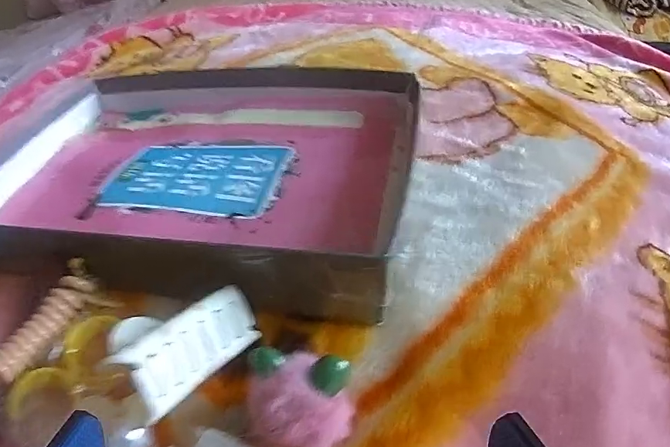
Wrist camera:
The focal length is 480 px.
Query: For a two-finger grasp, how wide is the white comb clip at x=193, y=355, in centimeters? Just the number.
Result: 2.7
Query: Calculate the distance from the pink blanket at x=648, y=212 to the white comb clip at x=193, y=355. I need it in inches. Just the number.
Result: 11.6
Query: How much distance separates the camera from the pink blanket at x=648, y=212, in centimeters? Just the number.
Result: 25.1
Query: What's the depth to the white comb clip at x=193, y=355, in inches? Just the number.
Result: 6.9
